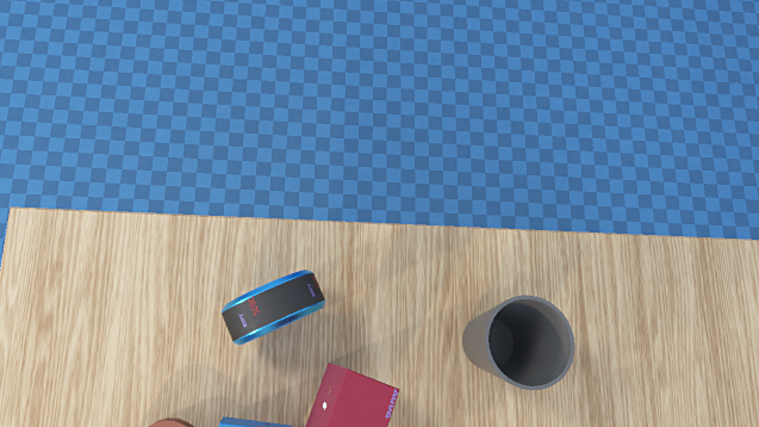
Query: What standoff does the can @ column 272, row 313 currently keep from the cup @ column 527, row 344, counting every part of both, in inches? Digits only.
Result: 5
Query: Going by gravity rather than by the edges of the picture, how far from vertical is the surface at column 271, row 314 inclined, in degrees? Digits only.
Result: 83
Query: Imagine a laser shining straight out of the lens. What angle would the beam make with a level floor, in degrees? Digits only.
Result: 75
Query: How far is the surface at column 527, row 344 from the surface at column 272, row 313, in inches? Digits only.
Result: 9
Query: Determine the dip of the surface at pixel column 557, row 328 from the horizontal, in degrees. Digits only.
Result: 83
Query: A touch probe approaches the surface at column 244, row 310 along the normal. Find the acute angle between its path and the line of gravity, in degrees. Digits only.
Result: 33
